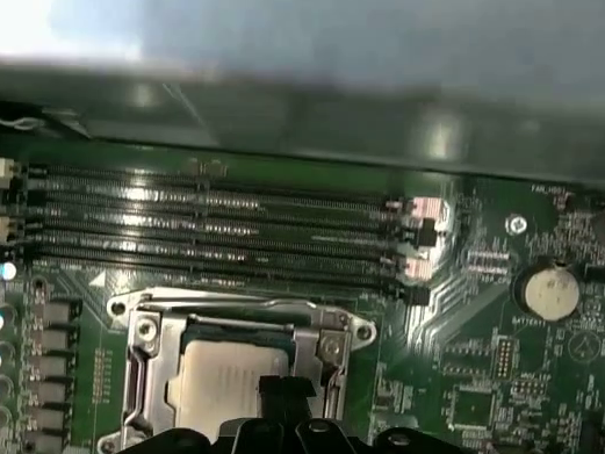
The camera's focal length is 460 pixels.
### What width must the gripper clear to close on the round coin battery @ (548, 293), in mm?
21 mm.

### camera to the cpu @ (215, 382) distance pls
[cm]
17.3 cm.

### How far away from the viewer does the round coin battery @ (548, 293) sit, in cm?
17.0 cm.

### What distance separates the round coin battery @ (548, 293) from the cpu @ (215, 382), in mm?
129 mm.

